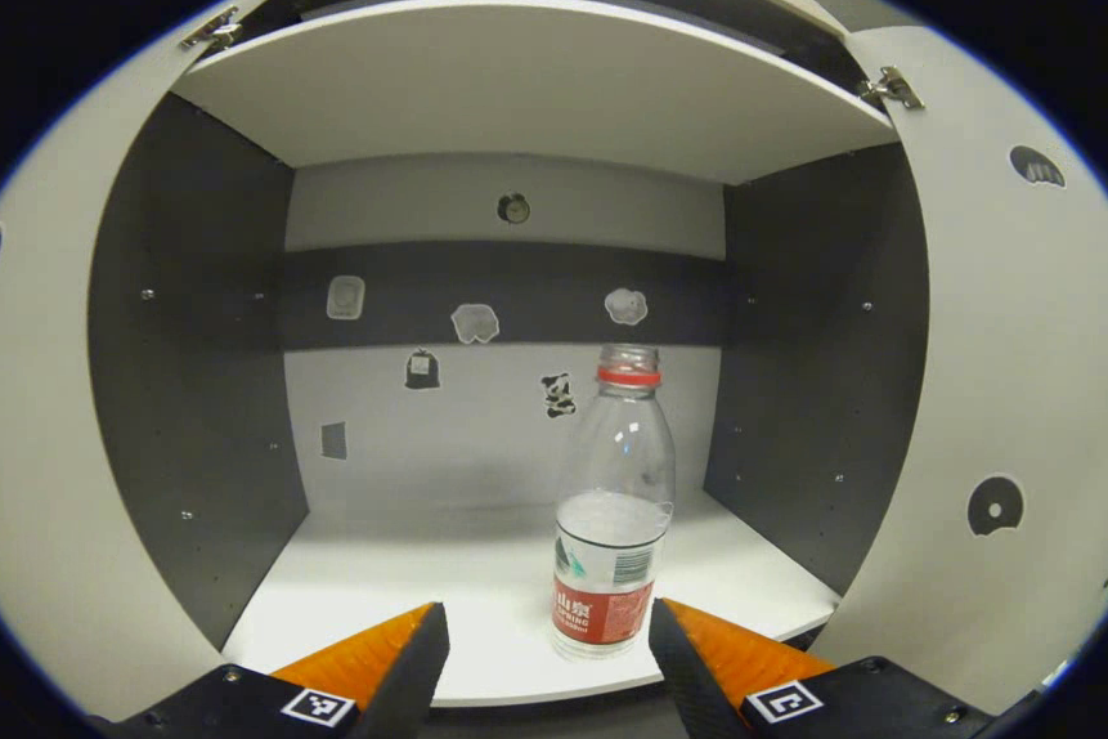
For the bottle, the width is 6.1 centimeters.
